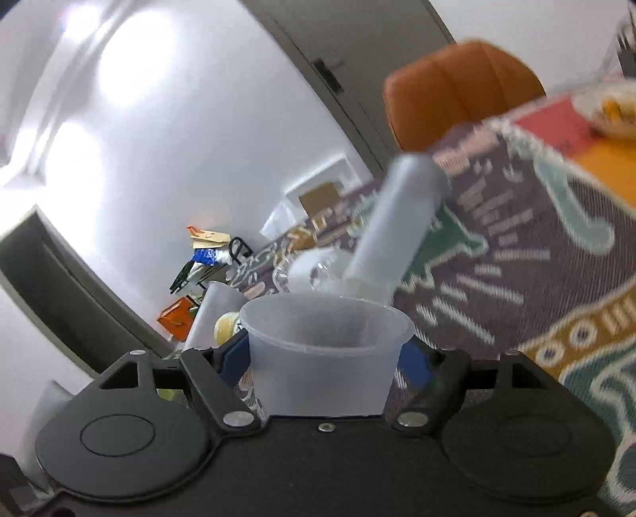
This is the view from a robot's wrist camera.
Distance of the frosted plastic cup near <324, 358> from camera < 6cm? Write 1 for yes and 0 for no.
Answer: 0
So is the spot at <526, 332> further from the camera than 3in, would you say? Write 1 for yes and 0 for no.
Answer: 1
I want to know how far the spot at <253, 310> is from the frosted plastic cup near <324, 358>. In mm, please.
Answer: 54mm
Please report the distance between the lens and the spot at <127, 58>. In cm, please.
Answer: 127.3cm
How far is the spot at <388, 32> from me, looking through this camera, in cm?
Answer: 123.1cm
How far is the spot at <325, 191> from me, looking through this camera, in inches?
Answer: 69.5in
